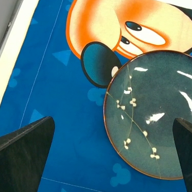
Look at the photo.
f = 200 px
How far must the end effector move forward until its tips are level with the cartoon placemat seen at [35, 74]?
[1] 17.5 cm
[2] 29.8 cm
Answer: [1]
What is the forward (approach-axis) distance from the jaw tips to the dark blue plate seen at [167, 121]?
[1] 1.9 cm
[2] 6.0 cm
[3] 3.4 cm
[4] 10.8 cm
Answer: [4]
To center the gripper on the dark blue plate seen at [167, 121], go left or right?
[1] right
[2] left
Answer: [1]
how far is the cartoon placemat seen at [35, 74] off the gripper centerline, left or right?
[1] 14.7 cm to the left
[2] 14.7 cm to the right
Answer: [1]
